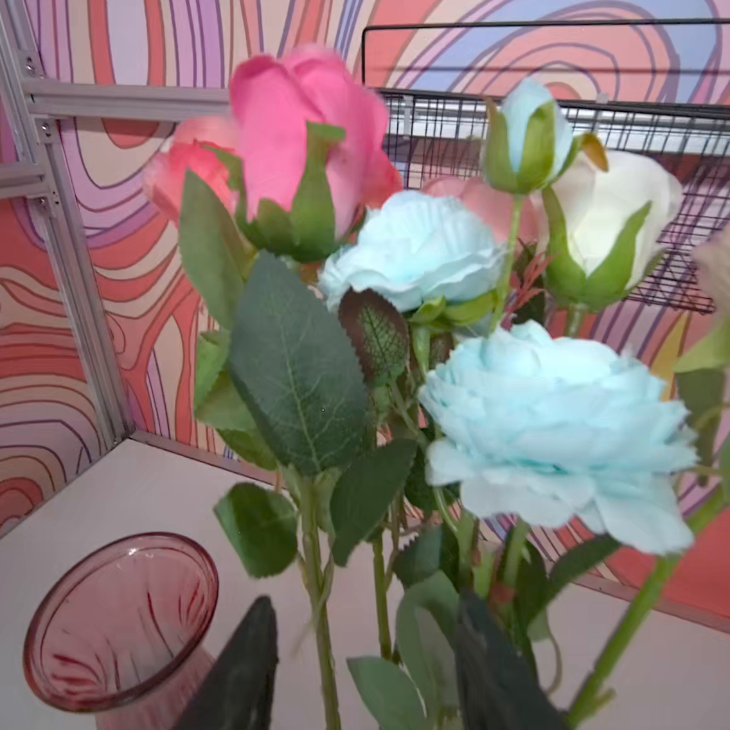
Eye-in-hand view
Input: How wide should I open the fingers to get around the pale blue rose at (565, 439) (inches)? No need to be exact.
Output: 2
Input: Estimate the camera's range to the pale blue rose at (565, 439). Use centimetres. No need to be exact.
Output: 11
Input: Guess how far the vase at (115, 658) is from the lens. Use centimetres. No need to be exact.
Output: 27
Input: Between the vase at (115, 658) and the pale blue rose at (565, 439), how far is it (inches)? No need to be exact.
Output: 12
